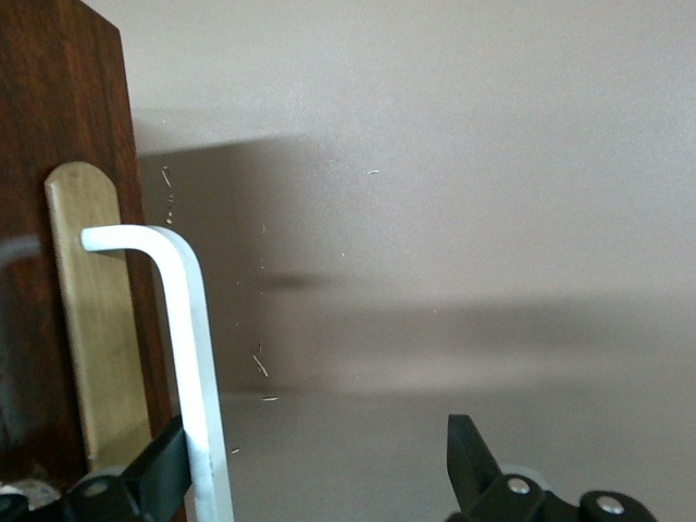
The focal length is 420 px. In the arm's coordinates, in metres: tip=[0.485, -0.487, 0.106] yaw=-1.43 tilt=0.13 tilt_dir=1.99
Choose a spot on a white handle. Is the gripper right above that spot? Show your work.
White handle: pixel (172, 255)
Where the gripper would land: (357, 339)
Gap right in the picture ≈ -0.042 m
Gap up in the picture ≈ 0.070 m
Picture right, in the arm's axes = (cos(yaw), sin(yaw)) = (cos(-1.43), sin(-1.43)) = (0.140, -0.990)
Picture up, in the arm's axes = (-sin(yaw), cos(yaw)) = (0.990, 0.140)
Move = gap right · picture right + gap up · picture up = -0.042 · (0.140, -0.990) + 0.070 · (0.990, 0.140) = (0.063, 0.051) m
Target = tip + move = (0.485, -0.487) + (0.063, 0.051) = (0.548, -0.436) m
Length of the move = √(0.063² + 0.051²) = 0.081 m
Lined up (within 0.02 m)? 0.081 ≥ 0.02, so no
